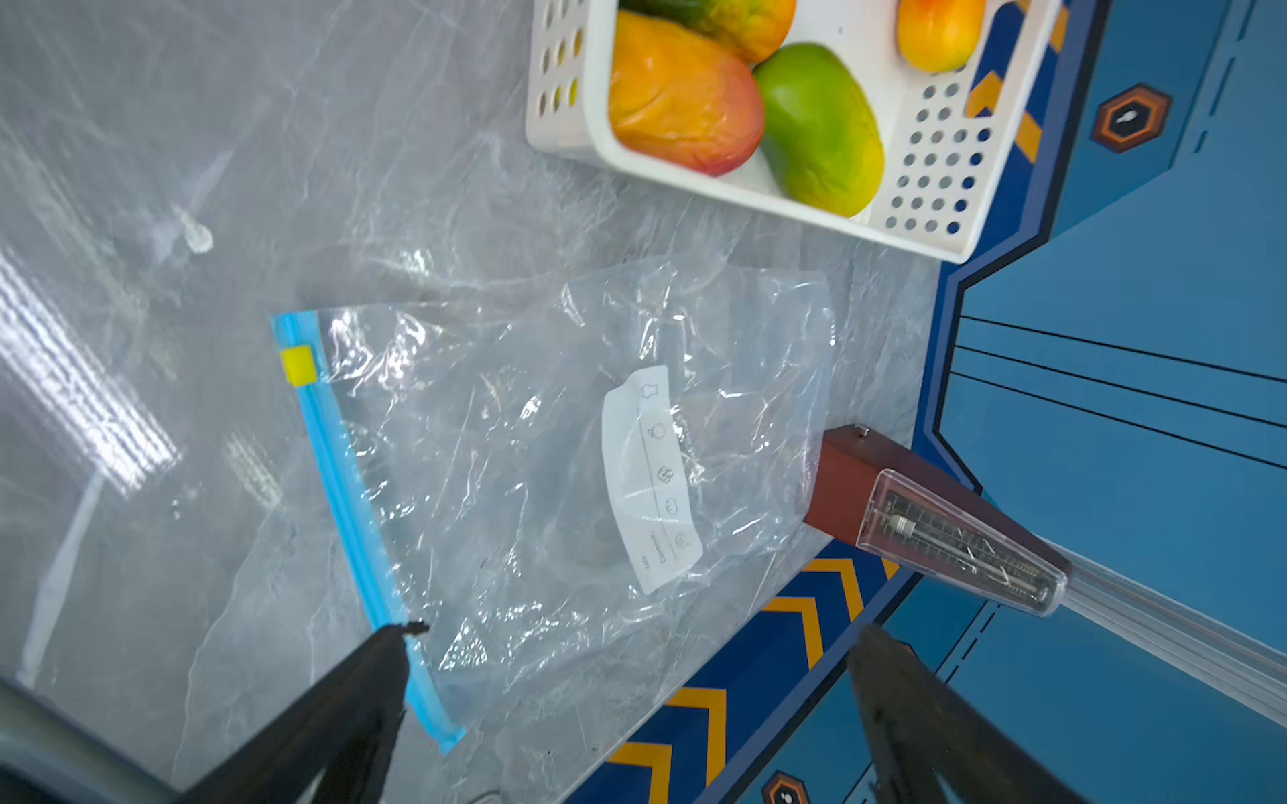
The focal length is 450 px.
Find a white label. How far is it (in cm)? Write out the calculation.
Location: (641, 445)
Edge pixels: (627, 378), (667, 581)
Apparent size = √((667 − 627)² + (581 − 378)²) = 207 px
True size ≈ 13.4 cm
Distance from the camera = focal length × true size / apparent size = 450 × 13.4 / 207 = 29.1 cm
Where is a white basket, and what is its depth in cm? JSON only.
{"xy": [936, 152], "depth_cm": 34.4}
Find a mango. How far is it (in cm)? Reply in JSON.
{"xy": [824, 149], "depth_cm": 26.0}
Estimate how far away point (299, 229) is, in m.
0.176
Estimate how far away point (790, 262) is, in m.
0.350
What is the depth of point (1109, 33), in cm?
36.3
